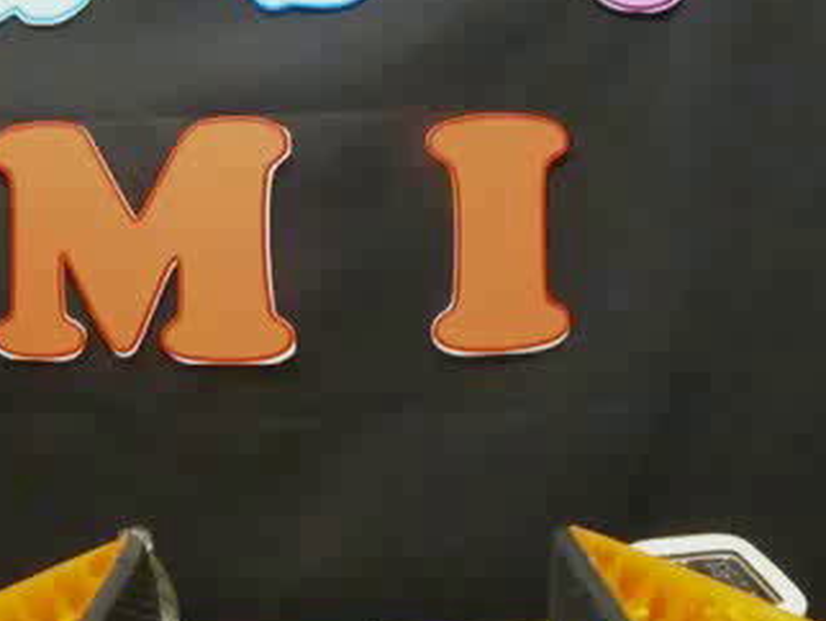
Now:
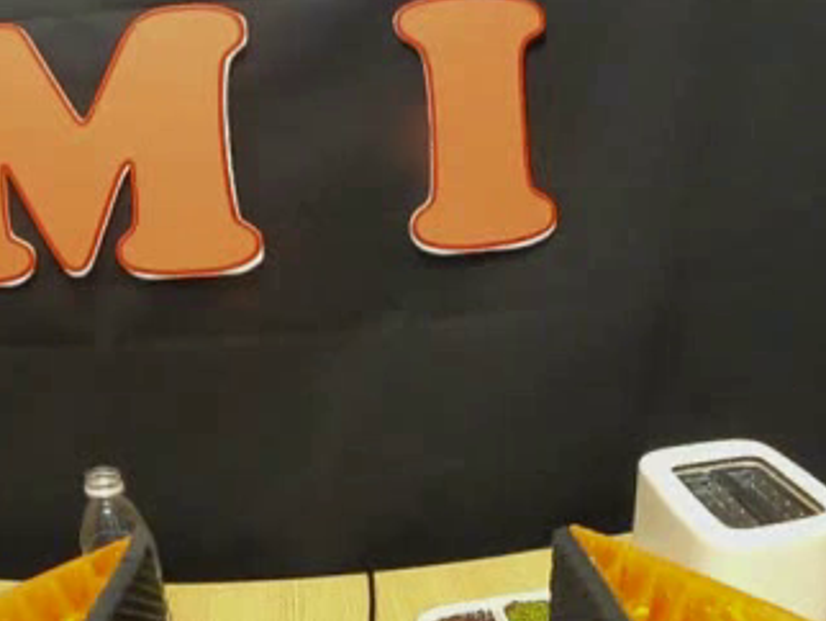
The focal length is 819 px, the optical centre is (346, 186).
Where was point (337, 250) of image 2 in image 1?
[364, 347]
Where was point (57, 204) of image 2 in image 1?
[109, 291]
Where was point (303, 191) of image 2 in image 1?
[336, 292]
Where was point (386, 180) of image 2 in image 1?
[412, 286]
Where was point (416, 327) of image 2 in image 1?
[434, 420]
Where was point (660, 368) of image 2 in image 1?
[658, 469]
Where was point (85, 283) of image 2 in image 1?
[131, 364]
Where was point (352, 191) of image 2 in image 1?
[381, 294]
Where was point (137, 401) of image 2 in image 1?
[174, 474]
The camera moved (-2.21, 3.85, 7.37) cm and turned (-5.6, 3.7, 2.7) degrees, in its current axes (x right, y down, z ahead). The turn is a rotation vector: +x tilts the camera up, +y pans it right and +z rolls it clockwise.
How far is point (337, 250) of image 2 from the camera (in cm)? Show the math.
Match in image 1: (364, 347)
Lens distortion: too large to triangulate
Depth by eye ≈ 79.1 cm
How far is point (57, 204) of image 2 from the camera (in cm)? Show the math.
Match in image 1: (109, 291)
Lens distortion: too large to triangulate
Depth by eye ≈ 77.7 cm
